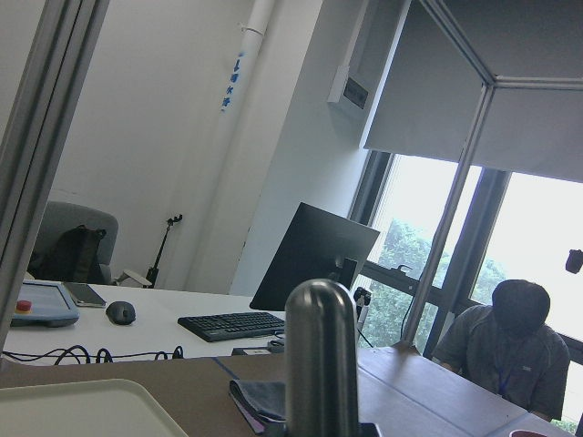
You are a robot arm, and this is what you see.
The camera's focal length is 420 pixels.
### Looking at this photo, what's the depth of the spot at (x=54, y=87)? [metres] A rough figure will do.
It's 0.52 metres away.

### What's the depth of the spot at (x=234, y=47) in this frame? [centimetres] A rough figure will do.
Its depth is about 285 centimetres.

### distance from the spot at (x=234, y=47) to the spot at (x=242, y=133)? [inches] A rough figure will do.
My estimate is 25 inches.

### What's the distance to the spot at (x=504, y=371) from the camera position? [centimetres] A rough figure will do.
I'd say 179 centimetres.

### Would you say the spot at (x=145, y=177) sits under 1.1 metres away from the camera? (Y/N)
N

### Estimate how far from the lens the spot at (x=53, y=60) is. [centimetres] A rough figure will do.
I'd say 51 centimetres.

